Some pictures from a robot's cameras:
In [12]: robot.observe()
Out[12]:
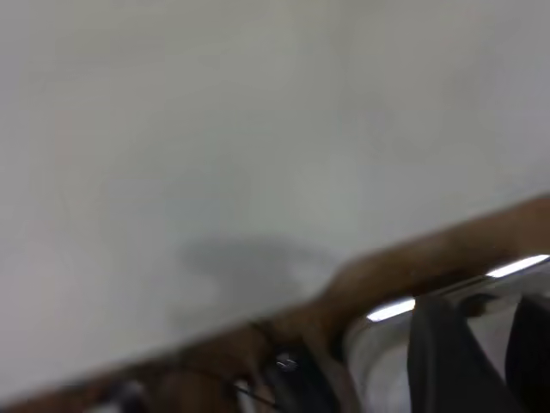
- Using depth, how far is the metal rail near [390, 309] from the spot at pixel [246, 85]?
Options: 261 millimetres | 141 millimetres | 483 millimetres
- 261 millimetres
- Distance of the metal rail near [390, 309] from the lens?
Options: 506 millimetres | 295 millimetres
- 506 millimetres
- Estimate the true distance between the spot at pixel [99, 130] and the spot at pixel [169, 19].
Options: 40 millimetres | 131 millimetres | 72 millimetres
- 131 millimetres
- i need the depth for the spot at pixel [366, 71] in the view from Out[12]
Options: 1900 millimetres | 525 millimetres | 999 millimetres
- 525 millimetres
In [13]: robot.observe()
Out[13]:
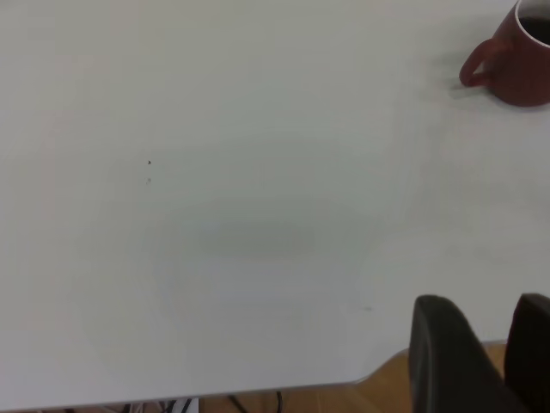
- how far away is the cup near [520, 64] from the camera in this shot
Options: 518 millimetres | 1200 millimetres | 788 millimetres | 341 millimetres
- 518 millimetres
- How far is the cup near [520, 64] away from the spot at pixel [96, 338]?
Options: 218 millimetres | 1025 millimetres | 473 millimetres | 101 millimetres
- 473 millimetres
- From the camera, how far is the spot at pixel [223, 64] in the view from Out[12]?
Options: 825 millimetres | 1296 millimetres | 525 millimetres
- 525 millimetres
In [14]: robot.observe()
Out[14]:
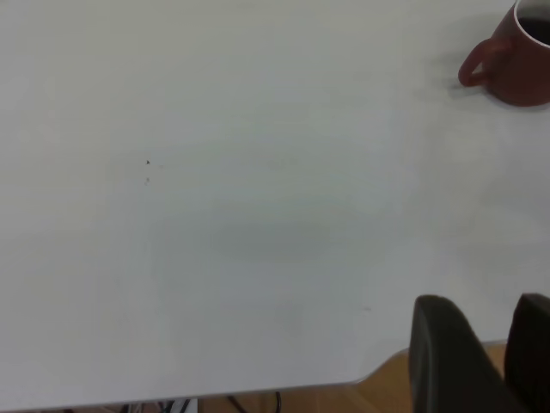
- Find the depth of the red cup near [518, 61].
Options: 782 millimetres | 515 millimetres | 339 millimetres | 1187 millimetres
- 515 millimetres
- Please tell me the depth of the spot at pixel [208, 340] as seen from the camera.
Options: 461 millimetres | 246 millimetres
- 461 millimetres
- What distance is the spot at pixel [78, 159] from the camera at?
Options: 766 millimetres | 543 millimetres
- 543 millimetres
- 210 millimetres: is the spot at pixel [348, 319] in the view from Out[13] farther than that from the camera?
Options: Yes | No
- Yes
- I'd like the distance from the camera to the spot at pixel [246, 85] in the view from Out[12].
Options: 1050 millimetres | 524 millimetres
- 524 millimetres
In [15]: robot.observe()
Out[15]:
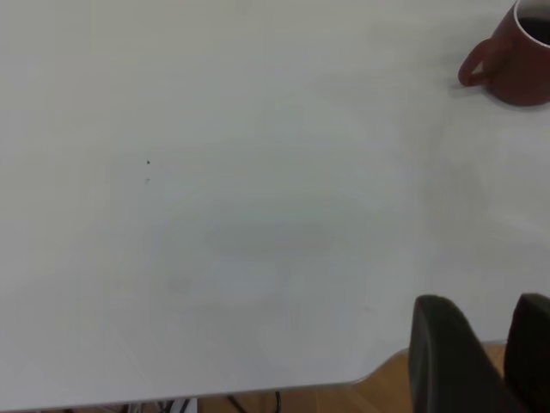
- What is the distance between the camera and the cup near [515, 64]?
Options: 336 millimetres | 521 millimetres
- 521 millimetres
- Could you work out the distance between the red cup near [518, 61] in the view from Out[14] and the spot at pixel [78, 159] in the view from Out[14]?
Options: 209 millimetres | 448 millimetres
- 448 millimetres
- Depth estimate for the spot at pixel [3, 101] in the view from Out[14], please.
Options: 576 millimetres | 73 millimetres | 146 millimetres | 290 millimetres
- 576 millimetres
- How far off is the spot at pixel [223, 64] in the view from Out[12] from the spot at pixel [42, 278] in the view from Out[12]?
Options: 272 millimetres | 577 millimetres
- 272 millimetres
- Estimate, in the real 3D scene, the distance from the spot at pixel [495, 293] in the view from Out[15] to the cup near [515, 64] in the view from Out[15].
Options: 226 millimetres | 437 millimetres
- 226 millimetres
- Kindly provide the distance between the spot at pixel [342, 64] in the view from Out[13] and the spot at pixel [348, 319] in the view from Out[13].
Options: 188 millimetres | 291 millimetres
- 291 millimetres
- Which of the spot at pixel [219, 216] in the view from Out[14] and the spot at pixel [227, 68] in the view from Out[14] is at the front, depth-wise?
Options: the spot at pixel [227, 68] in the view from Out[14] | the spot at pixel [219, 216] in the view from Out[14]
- the spot at pixel [219, 216] in the view from Out[14]
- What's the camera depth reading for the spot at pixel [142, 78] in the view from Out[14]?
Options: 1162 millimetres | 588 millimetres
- 588 millimetres
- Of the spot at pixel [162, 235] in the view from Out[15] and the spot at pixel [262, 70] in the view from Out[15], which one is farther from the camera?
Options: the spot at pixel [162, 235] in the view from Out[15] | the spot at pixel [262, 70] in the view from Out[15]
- the spot at pixel [262, 70] in the view from Out[15]
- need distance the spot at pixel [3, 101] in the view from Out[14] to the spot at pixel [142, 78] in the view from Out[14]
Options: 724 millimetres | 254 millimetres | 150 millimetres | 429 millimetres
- 150 millimetres
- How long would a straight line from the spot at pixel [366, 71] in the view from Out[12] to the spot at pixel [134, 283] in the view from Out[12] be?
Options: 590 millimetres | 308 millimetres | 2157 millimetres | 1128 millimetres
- 308 millimetres
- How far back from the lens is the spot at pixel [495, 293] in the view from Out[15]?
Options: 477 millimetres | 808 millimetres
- 477 millimetres
